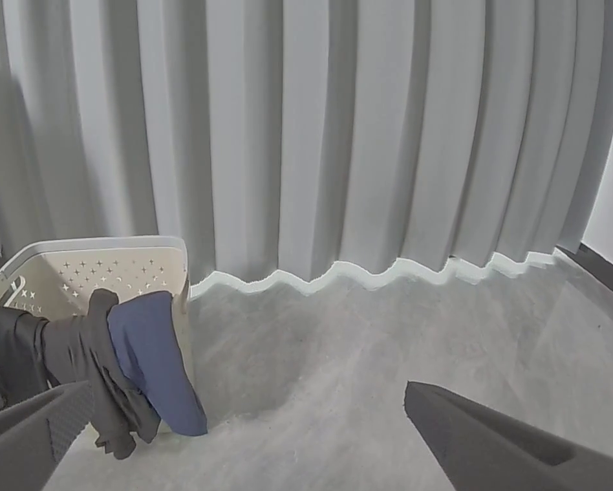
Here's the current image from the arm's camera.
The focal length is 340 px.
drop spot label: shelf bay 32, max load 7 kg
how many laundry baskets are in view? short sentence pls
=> There is one laundry basket in view.
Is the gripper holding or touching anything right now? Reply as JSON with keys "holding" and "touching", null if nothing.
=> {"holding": null, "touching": null}
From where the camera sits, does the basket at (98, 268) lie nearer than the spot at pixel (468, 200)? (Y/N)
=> Y
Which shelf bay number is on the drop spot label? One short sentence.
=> The label says shelf bay 32.
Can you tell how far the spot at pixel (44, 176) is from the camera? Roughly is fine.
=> 786 mm
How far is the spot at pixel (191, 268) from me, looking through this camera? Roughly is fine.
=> 1036 mm
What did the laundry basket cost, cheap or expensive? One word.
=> Unknown
